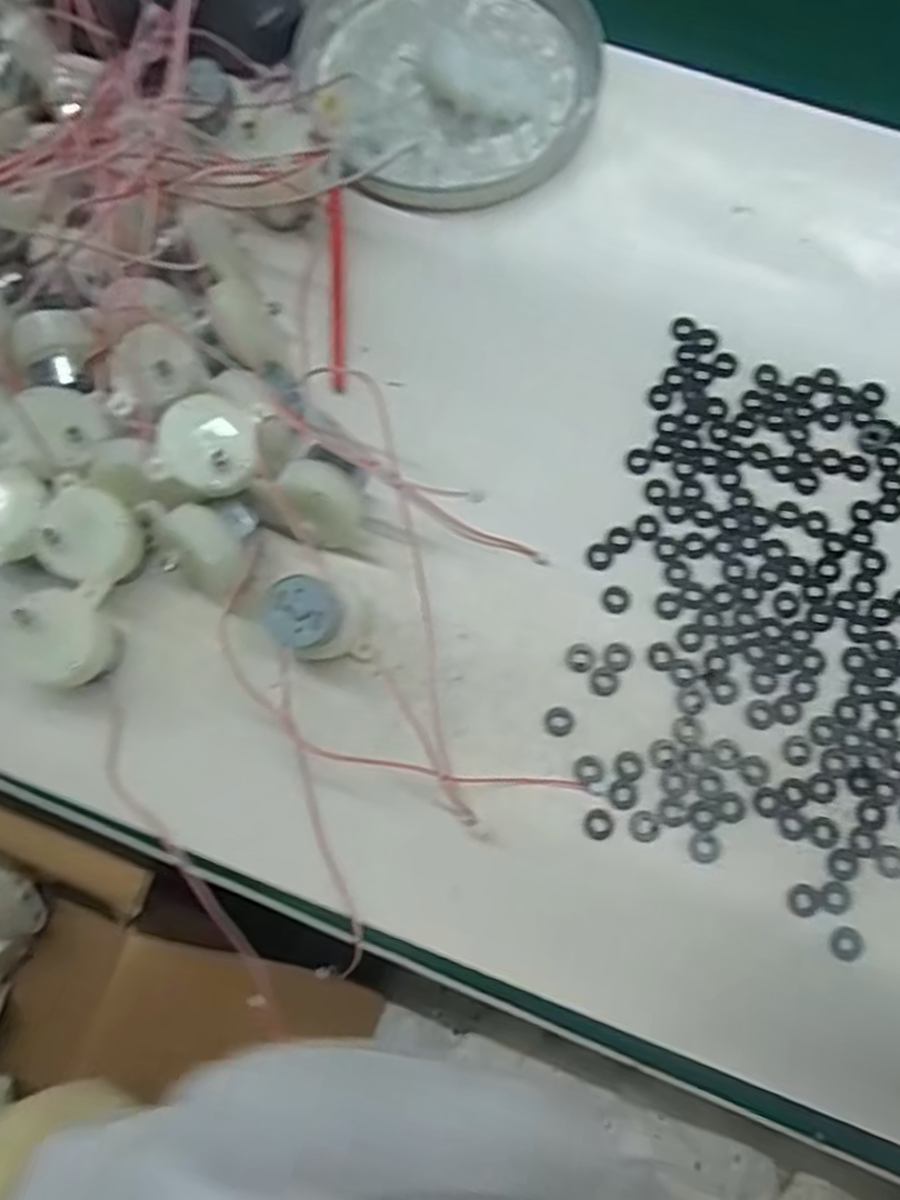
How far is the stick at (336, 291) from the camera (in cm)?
29.6
